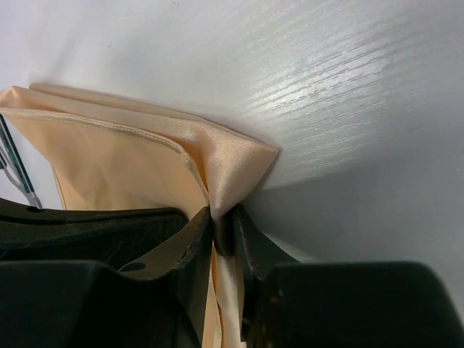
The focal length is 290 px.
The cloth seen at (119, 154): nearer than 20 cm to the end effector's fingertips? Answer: Yes
